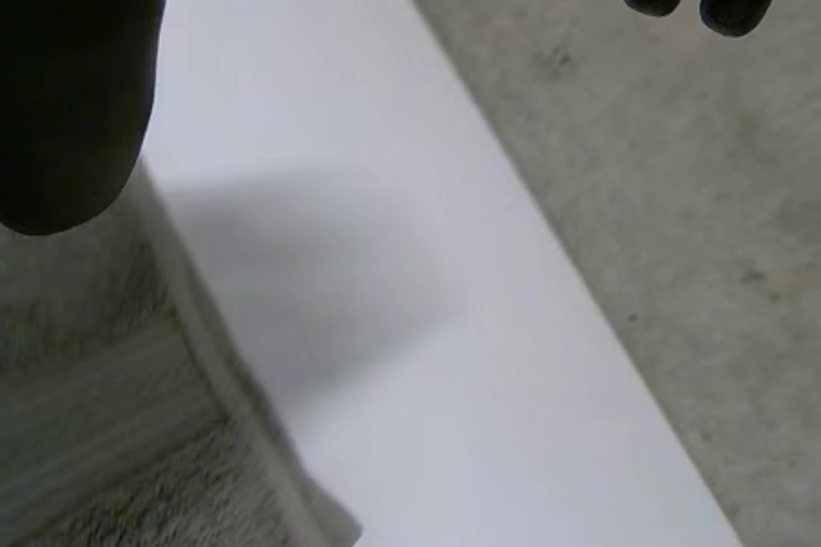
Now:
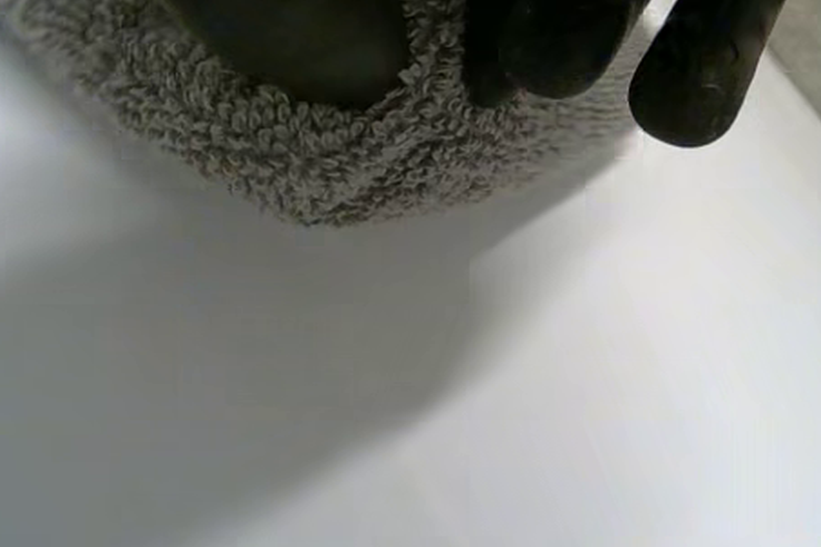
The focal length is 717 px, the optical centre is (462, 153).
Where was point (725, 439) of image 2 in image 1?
out of view
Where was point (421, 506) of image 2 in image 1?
out of view
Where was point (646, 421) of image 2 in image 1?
out of view
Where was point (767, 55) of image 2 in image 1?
[482, 118]
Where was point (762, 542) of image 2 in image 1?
out of view
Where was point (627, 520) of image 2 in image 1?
out of view
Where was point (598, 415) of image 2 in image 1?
out of view
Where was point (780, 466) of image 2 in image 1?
out of view
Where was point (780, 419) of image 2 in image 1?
out of view
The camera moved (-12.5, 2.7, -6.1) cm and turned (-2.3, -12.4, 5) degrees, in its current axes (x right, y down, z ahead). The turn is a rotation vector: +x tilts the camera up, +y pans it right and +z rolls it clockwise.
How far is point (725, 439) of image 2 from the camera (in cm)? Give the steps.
In image 1: out of view, so can't triangulate
Estimated depth: about 22.0 cm
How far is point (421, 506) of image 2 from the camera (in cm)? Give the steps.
In image 1: out of view, so can't triangulate
Estimated depth: about 14.6 cm
